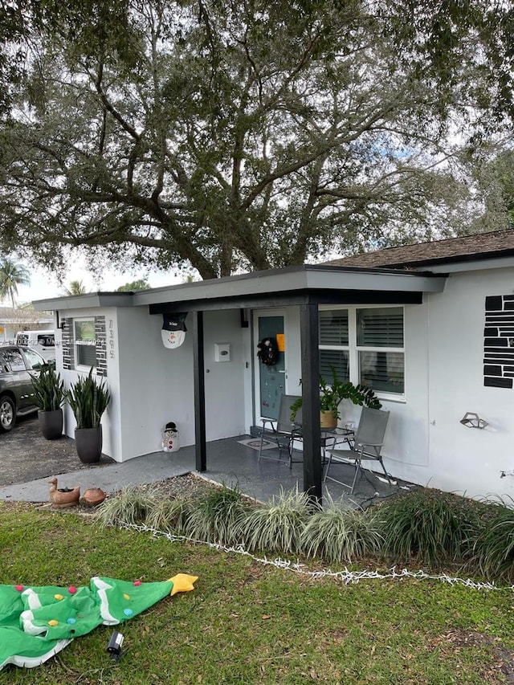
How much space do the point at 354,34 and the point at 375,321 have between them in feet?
18.7

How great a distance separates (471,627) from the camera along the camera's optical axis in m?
3.15

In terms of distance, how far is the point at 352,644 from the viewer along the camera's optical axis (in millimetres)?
3002

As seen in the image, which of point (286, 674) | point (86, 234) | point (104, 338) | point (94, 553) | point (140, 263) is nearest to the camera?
point (286, 674)

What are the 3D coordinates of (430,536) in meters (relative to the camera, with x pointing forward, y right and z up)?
(3.96, 1.41, -1.57)

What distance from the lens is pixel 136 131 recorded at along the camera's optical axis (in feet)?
33.9

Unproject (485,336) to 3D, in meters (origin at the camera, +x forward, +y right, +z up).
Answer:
(5.37, 2.51, 0.06)

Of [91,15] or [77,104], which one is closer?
[91,15]

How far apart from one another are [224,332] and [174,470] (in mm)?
2665

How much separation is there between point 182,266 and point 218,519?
11815 mm

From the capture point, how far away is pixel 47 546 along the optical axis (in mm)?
4488

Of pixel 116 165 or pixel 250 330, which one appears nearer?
pixel 250 330

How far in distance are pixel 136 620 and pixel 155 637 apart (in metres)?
0.24

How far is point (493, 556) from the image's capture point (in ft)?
12.3

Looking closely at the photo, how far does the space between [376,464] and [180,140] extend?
737cm

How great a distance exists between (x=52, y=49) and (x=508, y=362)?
7749 millimetres

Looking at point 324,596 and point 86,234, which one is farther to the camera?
point 86,234

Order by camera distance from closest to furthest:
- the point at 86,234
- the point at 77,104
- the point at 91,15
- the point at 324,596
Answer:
the point at 324,596 < the point at 91,15 < the point at 77,104 < the point at 86,234

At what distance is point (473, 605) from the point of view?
3383mm

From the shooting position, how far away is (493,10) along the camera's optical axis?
16.7 feet

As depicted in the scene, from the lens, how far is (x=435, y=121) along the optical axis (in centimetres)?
1026

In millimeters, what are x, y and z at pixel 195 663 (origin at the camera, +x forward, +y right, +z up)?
(2875, -361, -1888)

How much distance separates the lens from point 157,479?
648 cm
